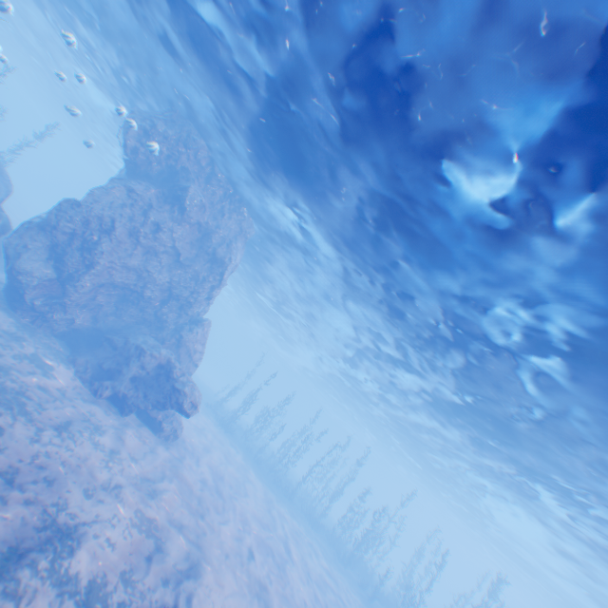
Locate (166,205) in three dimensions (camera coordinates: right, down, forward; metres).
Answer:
(-7.66, -5.48, 16.95)

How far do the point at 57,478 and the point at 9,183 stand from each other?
1665 cm

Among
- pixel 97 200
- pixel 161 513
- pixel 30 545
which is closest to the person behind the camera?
pixel 30 545

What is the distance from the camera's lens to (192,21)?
37.2ft

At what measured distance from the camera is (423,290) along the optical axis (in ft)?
42.2

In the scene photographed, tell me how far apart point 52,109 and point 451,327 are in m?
69.7

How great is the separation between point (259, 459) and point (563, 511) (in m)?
23.2

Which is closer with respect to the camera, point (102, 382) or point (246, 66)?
point (246, 66)

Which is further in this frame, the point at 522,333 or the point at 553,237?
the point at 522,333

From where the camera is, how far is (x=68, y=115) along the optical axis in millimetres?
43656

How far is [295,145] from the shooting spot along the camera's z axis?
39.8 feet

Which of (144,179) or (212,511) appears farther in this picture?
(144,179)

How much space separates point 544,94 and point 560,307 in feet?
19.0

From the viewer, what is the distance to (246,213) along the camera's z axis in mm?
20609

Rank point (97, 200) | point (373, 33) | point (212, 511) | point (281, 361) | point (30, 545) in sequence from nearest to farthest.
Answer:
point (30, 545)
point (373, 33)
point (212, 511)
point (97, 200)
point (281, 361)

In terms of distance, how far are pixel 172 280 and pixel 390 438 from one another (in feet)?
121

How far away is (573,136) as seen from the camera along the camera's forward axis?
5.92 metres

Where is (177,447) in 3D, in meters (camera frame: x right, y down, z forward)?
(-6.79, 7.70, 16.27)

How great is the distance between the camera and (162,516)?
34.1 feet

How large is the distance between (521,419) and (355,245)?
452 inches

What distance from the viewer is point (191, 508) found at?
1235 cm

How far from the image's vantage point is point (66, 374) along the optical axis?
1281 cm

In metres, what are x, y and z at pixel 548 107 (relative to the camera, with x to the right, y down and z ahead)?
(4.73, -3.80, 5.88)
